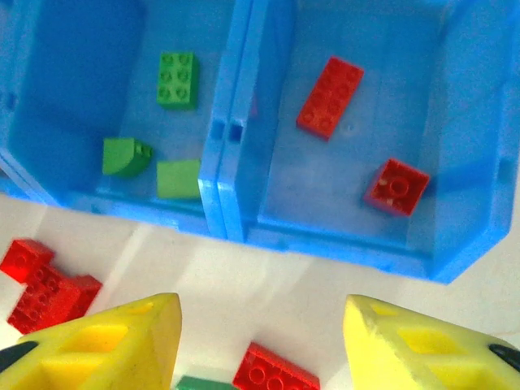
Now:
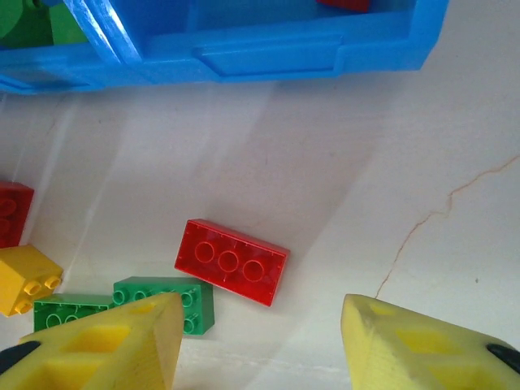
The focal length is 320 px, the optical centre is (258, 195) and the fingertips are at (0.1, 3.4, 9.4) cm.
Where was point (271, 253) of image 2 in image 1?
[308, 384]
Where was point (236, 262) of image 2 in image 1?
[281, 387]
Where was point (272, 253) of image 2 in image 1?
[308, 385]
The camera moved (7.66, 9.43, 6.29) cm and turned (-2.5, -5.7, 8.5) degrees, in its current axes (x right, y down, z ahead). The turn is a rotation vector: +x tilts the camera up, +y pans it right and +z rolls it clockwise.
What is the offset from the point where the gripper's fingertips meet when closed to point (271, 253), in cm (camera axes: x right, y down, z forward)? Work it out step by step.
In image 1: (308, 384)
Lens distortion: small
With the camera's turn undone = (308, 384) rotated by (2.5, 5.7, -8.5) degrees = (366, 358)
Parallax in y = 358 - 253 = 105 px
Pixels from centre = 358 - 195 = 163 px
Depth = (focal length × move down - pixels from centre × move ahead) / parallax = (320 × 9.43 - 163 × 6.29) / 105 = (3017.6 - 1025.27) / 105 = 1992.33 / 105 = 19.0 cm
Right of the camera = (x - centre x) × depth / focal length = (271 - 258) × 19.0 / 320 = 0.8 cm
Down from the camera = (y - centre y) × depth / focal length = (253 - 195) × 19.0 / 320 = 3.4 cm
From the fingertips = (right, down, depth) - fingertips = (0.8, 3.4, 19.0) - (0.1, 3.4, 9.4) = (0.7, 0.0, 9.6) cm
Would the fingertips close on that exact spot? no
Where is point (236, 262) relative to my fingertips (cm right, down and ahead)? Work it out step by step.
In image 1: (281, 387)
Lens distortion: small
With the camera's turn undone = (281, 387) rotated by (2.5, 5.7, -8.5) degrees = (339, 364)
Parallax in x = 339 - 236 = 103 px
Pixels from centre = 339 - 258 = 81 px
Depth = (focal length × move right - pixels from centre × move ahead) / parallax = (320 × 7.66 - 81 × 6.29) / 103 = (2451.2 - 509.49) / 103 = 1941.71 / 103 = 18.9 cm
Right of the camera = (x - centre x) × depth / focal length = (236 - 258) × 18.9 / 320 = -1.3 cm
Down from the camera = (y - centre y) × depth / focal length = (262 - 195) × 18.9 / 320 = 4.0 cm
From the fingertips = (right, down, depth) - fingertips = (-1.3, 4.0, 18.9) - (0.1, 3.4, 9.4) = (-1.4, 0.6, 9.5) cm
Would the fingertips close on that exact spot? no
